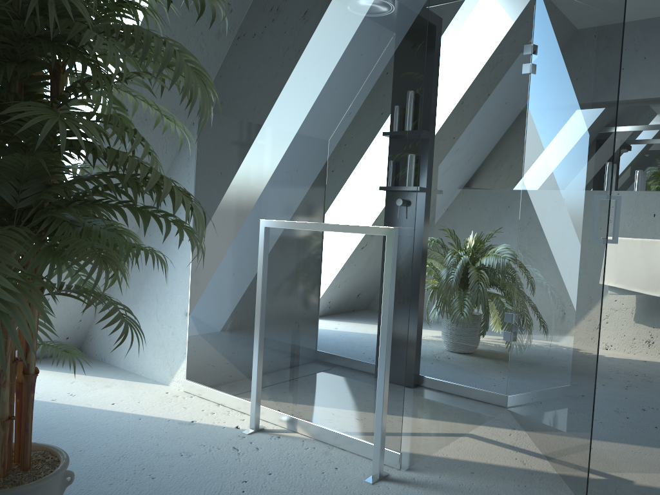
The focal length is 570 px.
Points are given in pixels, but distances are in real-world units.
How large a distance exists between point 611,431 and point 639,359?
1.85m

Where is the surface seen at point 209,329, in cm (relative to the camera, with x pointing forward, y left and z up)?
(268, 57, -38)

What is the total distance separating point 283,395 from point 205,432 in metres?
0.34

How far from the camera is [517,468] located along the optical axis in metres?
2.11

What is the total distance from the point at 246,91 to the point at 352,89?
58cm

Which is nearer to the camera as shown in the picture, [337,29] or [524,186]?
[337,29]

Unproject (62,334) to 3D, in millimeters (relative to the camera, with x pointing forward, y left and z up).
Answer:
(3224, 1507, -489)

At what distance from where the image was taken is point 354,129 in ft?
7.09

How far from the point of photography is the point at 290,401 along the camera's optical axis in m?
2.36

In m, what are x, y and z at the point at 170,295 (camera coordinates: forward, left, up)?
(2.86, 0.80, -0.24)

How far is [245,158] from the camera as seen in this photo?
99.5 inches

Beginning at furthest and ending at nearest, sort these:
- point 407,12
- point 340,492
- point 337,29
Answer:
point 337,29
point 407,12
point 340,492

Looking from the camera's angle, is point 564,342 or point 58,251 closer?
point 58,251

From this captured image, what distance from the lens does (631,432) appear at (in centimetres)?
257

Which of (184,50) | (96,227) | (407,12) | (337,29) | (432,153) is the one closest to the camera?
(184,50)

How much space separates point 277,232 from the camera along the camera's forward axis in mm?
2405

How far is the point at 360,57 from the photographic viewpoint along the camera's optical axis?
214 cm

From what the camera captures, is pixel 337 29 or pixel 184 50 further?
pixel 337 29

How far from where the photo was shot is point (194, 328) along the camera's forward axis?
275cm

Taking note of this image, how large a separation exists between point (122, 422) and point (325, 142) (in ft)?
4.61

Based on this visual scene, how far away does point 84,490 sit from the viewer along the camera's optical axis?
1757 mm

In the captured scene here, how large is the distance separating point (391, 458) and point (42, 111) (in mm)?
1632

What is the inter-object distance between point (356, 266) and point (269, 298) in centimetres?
48
